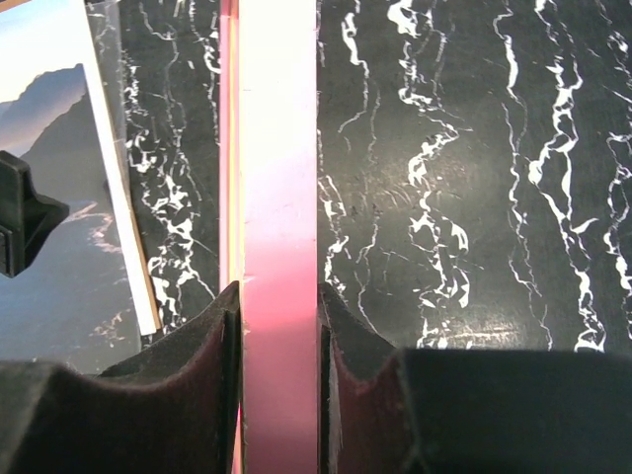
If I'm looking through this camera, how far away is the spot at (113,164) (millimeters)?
459 millimeters.
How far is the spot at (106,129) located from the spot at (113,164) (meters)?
It's about 0.039 meters.
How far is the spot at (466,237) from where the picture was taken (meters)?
It's 0.407 meters away.
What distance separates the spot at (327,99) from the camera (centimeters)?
42.6 centimeters from the camera.
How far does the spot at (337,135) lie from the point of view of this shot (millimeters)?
Estimated at 425 millimeters.
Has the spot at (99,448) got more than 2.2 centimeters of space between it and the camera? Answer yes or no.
yes
